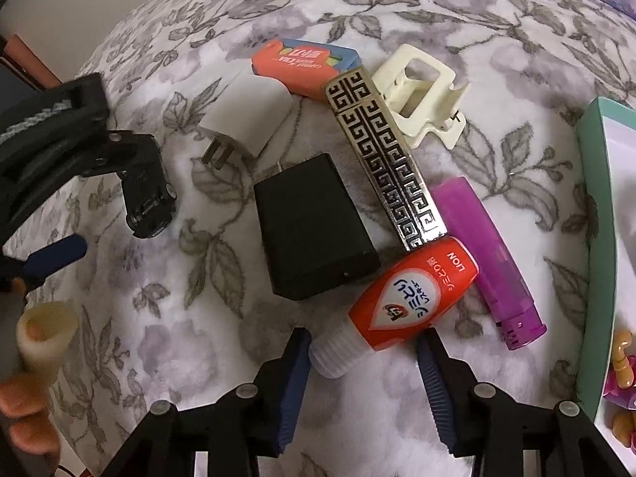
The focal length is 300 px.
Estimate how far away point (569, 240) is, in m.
0.121
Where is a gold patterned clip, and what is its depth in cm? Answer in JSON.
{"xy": [358, 108], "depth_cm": 10.4}
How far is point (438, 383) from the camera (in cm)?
8.7
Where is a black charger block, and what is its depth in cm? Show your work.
Location: (318, 247)
Edge pixels: (264, 249), (355, 209)
Apparent span = √((355 - 264)² + (249 - 209)²) = 99 px
True span ≈ 3.9 cm
Depth = focal length · true span / apparent span = 300 · 3.9 / 99 = 11.8 cm
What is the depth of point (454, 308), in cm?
12.4
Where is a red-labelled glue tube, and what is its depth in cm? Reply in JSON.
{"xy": [425, 284], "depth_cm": 10.3}
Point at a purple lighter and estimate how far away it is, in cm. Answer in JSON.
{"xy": [500, 282], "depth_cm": 11.3}
